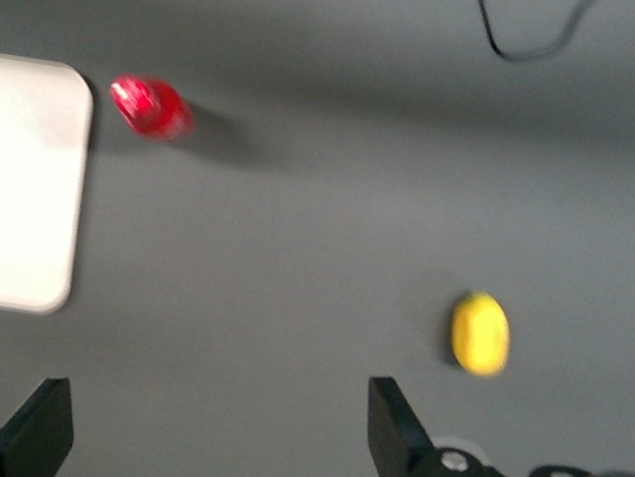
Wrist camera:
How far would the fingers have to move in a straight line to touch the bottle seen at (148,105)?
It's 27.1 cm.
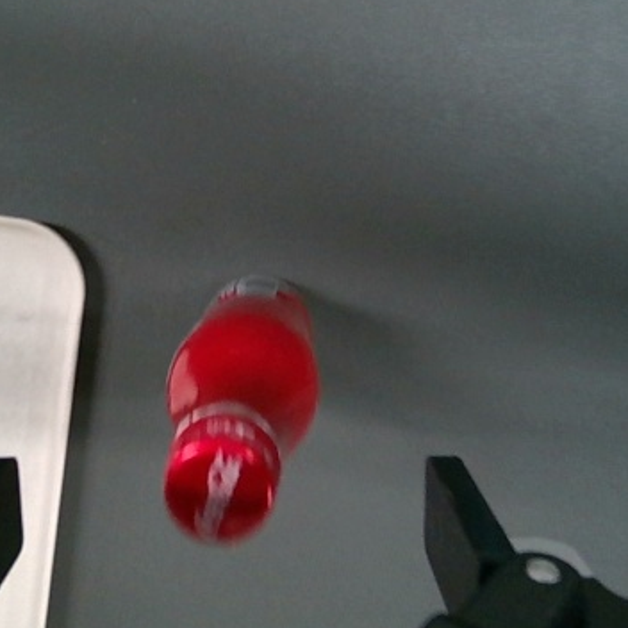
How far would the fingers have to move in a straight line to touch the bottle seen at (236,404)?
It's 2.5 cm.
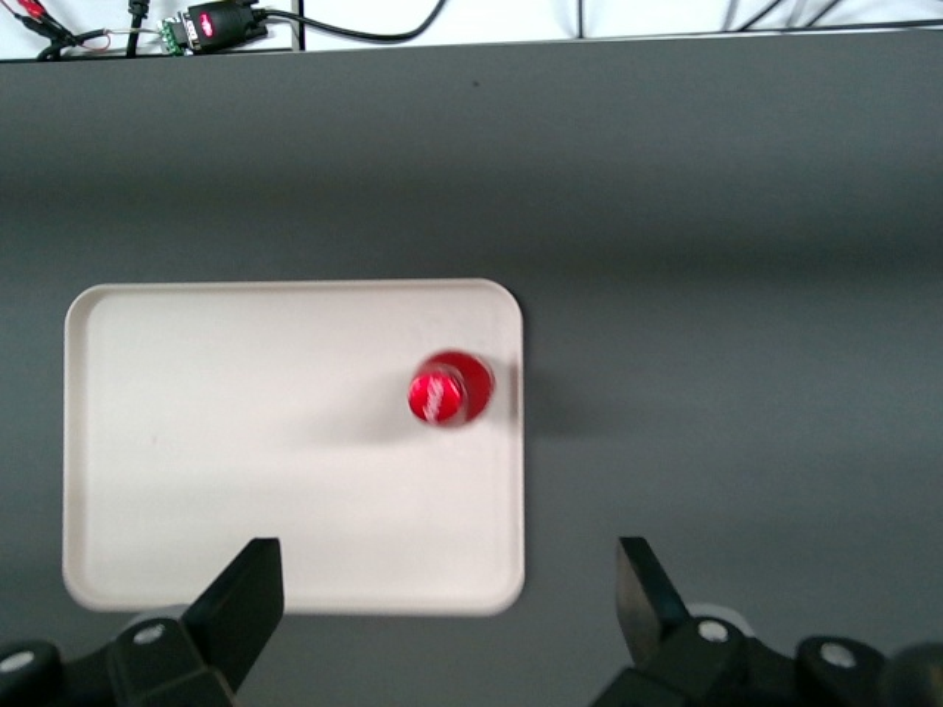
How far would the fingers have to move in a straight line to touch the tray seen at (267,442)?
It's 35.1 cm.
